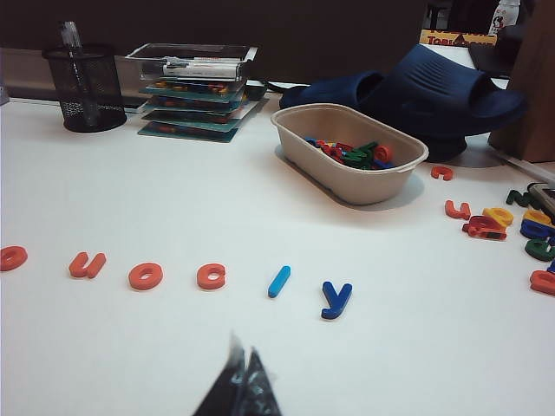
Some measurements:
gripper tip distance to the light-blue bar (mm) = 210
